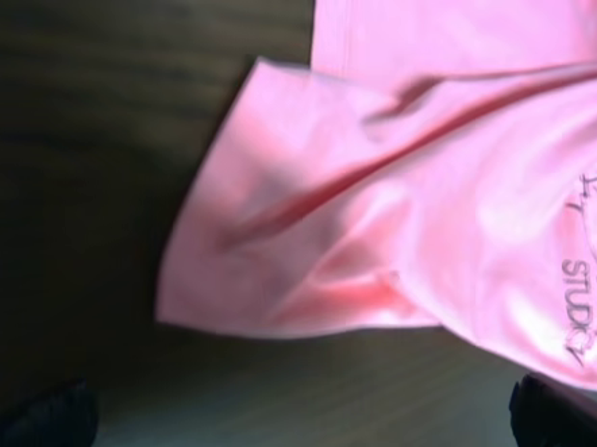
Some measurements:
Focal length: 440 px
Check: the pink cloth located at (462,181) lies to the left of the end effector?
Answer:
no
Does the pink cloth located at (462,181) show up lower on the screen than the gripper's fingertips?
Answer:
no
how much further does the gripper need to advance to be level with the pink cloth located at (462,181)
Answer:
11.9 cm
